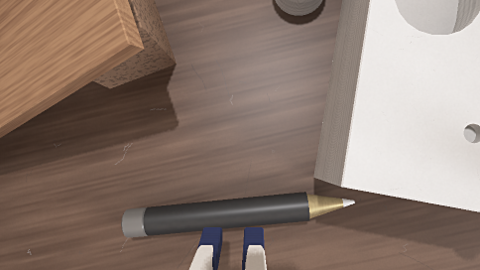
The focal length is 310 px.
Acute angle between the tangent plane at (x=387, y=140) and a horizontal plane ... 0°
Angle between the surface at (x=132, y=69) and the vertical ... 0°
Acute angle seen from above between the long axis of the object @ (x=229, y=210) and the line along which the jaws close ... 6°
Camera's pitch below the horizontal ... 83°
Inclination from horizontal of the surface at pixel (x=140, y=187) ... 0°
